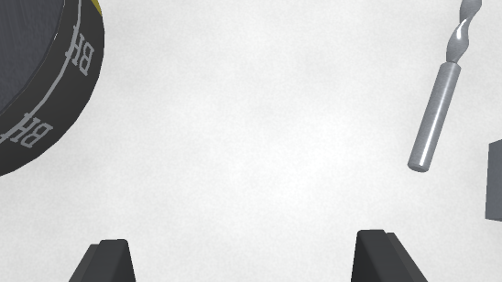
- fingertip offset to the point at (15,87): left by 5.0 centimetres; up by 4.2 centimetres; forward by 0.9 centimetres
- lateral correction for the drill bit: right by 6.2 centimetres
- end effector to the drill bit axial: 3.8 centimetres
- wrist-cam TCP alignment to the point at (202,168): left by 1.1 centimetres; up by 1.3 centimetres
